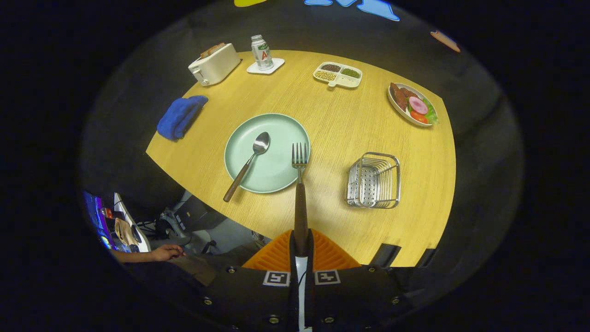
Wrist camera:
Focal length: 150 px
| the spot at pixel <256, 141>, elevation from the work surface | 0.7 inches. |
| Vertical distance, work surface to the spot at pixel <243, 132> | 0.6 inches. |
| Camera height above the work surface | 12.9 inches. |
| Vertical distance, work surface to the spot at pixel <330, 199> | 0.0 inches. |
